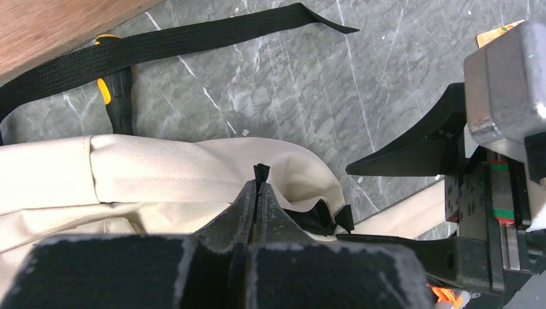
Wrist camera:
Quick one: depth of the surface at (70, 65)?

9 in.

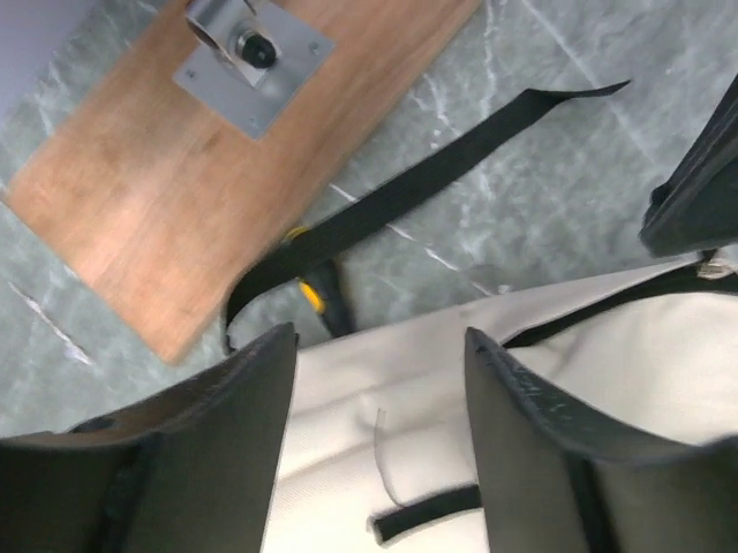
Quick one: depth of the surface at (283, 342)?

5 in.

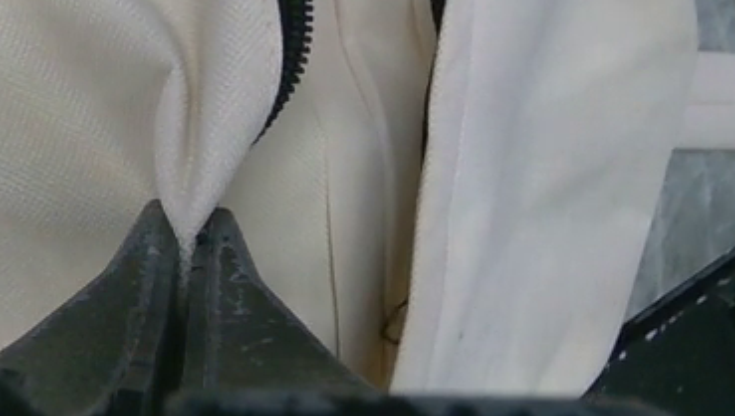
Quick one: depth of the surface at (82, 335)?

3 in.

